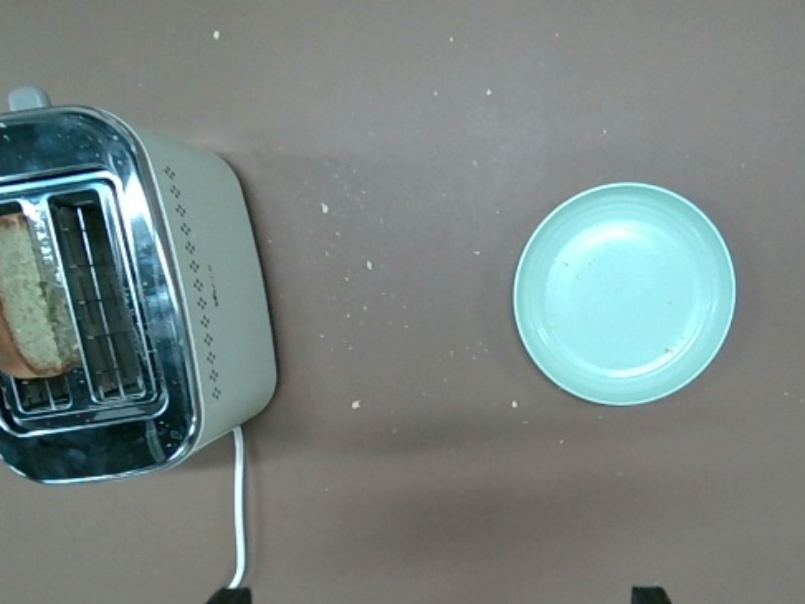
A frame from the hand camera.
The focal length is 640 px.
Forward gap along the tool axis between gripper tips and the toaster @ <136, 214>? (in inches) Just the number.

10.2

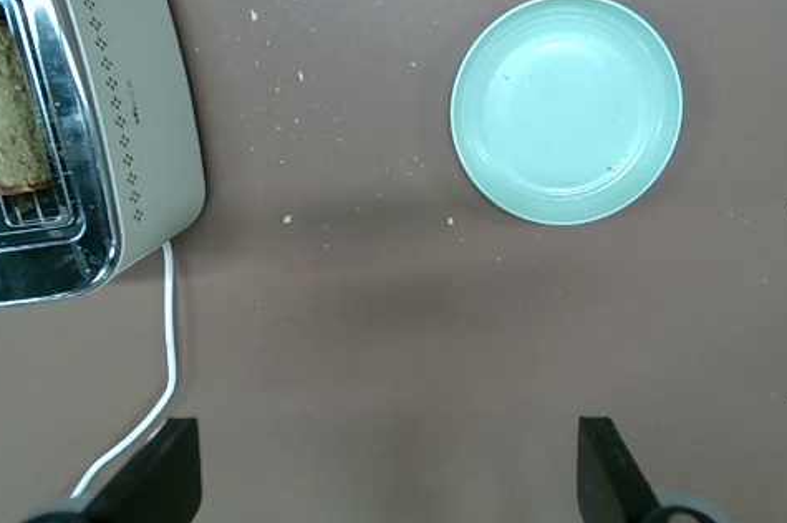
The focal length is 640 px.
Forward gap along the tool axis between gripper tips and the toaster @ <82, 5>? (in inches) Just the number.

10.2

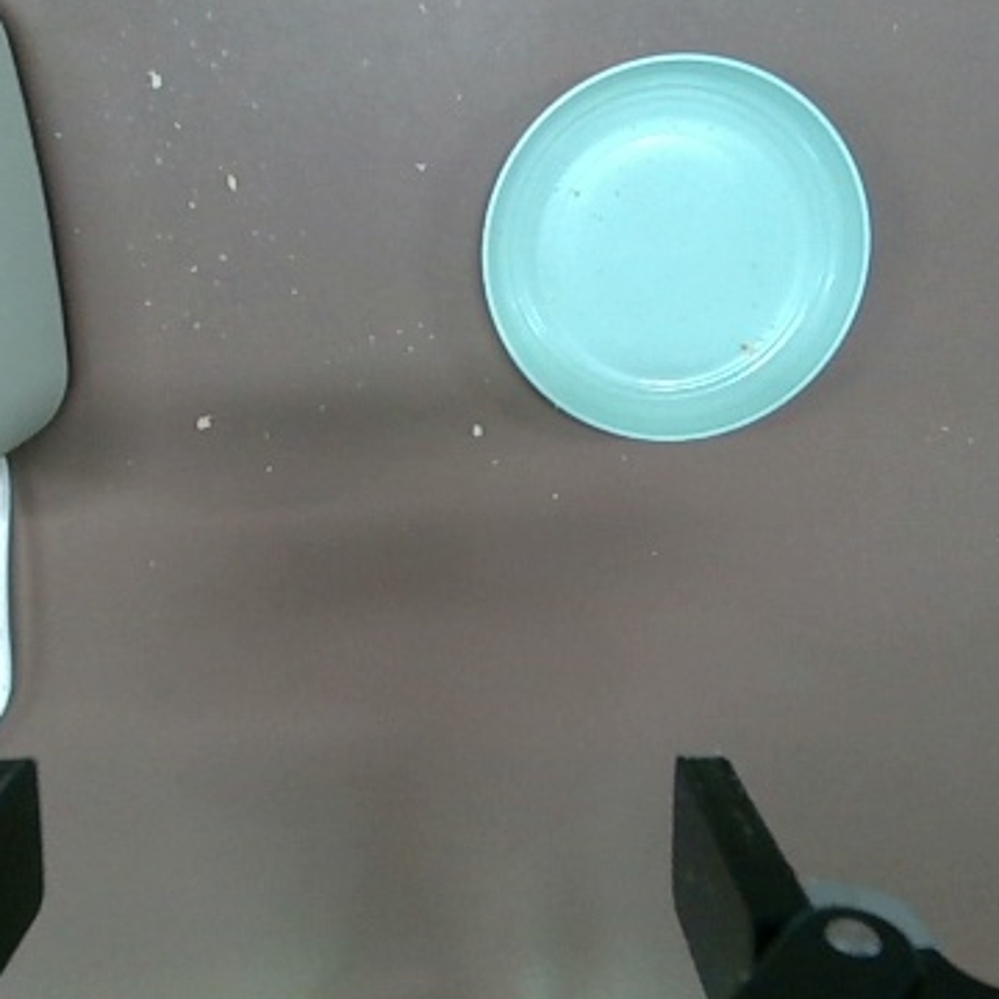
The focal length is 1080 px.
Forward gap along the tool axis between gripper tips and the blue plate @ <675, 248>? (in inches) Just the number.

16.3

